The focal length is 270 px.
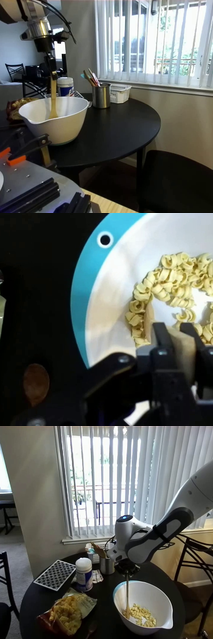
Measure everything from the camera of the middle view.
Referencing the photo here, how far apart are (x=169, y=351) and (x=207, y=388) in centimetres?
2.3

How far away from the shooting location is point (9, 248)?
414 mm

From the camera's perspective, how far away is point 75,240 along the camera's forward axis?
0.412 metres

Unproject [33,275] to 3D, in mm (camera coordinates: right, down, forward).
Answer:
(-109, -67, 420)

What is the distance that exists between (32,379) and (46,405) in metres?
0.371

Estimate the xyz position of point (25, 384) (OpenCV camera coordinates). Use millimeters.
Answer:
(-129, 103, 449)

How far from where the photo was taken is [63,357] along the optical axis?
1.451 feet

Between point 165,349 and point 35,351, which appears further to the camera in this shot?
point 35,351

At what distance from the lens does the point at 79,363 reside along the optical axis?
17.47 inches

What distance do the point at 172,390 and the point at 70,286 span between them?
1.144 ft

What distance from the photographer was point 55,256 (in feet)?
1.366

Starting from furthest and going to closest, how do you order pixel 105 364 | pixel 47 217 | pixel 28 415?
pixel 47 217, pixel 105 364, pixel 28 415

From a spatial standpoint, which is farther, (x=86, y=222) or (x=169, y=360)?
(x=86, y=222)

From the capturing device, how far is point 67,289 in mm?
424

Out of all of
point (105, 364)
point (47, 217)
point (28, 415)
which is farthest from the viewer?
point (47, 217)

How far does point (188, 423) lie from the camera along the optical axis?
74 millimetres

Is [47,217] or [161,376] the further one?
[47,217]

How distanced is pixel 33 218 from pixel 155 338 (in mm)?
329

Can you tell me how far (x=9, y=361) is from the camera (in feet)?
1.453

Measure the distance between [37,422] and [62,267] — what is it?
0.353m

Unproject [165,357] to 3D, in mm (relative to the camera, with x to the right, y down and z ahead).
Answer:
(26, 17, 122)

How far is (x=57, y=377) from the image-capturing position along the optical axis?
0.448 metres

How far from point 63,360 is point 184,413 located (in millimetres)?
377
